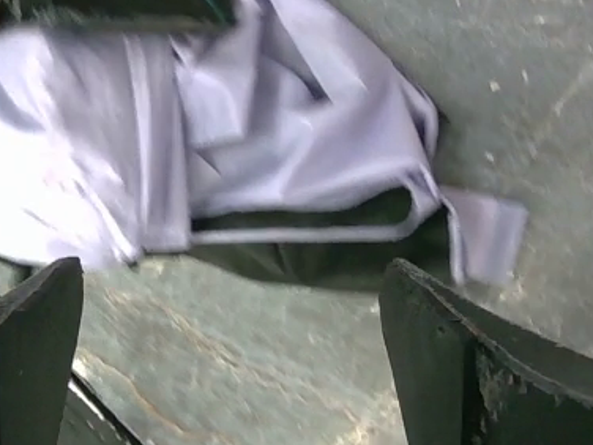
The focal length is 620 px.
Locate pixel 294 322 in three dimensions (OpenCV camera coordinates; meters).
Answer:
(-0.001, 0.042, 0.262)

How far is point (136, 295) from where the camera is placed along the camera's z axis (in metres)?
0.278

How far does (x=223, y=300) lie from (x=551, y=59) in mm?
159

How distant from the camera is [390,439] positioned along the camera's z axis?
0.259 metres

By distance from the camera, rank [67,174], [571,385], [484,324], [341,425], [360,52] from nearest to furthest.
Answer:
[571,385] → [484,324] → [67,174] → [360,52] → [341,425]

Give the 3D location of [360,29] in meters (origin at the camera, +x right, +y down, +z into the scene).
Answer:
(0.025, -0.075, 0.241)

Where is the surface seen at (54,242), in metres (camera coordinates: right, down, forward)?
(-0.081, 0.007, 0.201)

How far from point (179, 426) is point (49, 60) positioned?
0.576ft

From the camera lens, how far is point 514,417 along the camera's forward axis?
3.23 inches

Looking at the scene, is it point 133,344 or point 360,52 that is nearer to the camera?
point 360,52

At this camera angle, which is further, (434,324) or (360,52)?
(360,52)

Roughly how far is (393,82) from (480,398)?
0.150 m

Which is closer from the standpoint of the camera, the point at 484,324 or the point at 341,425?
the point at 484,324

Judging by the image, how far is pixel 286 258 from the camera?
23.8 cm

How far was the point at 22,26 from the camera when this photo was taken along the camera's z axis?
0.527 ft

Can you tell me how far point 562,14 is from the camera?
0.225 m

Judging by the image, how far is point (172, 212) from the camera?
0.714 feet

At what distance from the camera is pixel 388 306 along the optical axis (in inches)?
5.68

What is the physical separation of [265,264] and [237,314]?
0.038 meters

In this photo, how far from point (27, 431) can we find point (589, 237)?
0.200 metres

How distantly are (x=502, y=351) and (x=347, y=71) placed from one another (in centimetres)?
13.9

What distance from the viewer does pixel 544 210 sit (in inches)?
9.23

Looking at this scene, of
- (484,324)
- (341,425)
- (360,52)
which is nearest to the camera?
(484,324)
